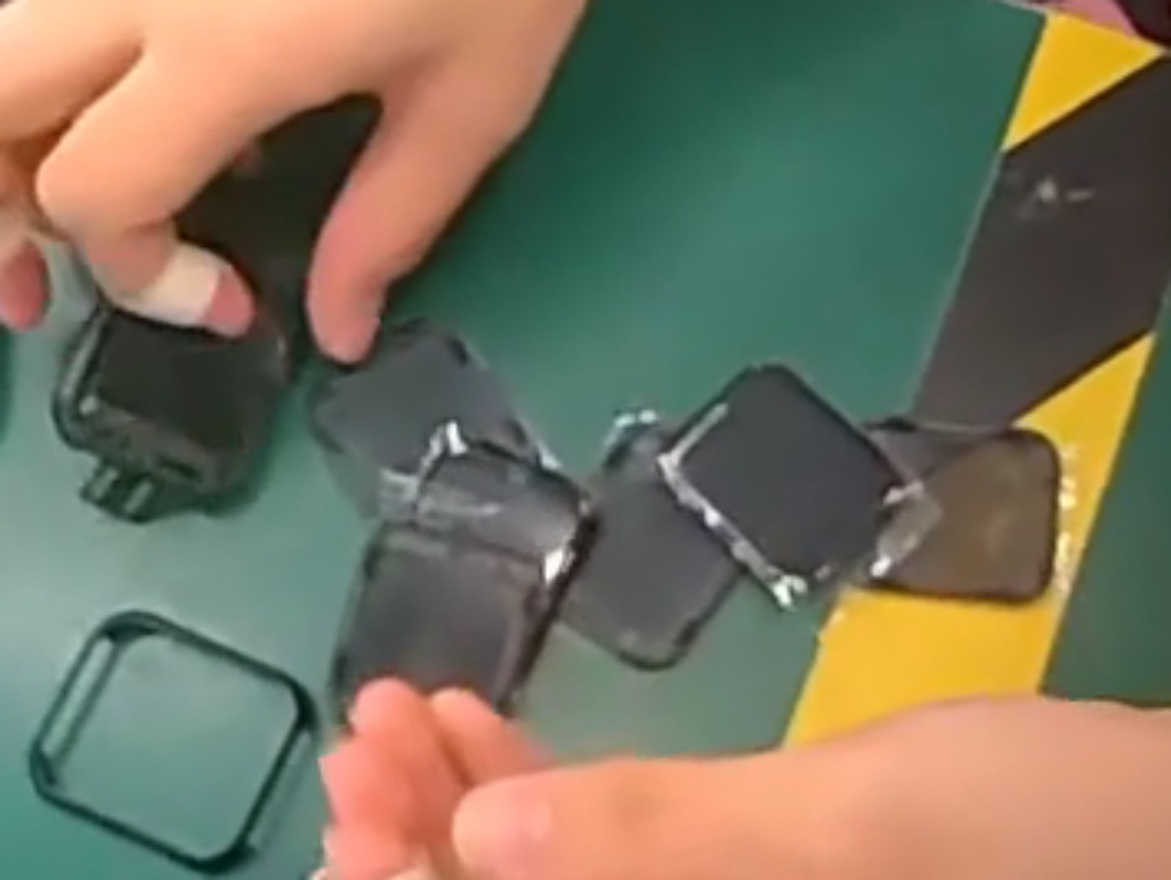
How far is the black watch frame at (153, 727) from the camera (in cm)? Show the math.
Edge pixels: (54, 691), (279, 795)
True span ≈ 4.4 cm
Apparent span = sqrt((279 - 54)^2 + (795 - 691)^2) = 248 px
Focal length ≈ 1960 px
Distance from the camera = focal length * true span / apparent span = 1960 * 4.4 / 248 = 34.8 cm
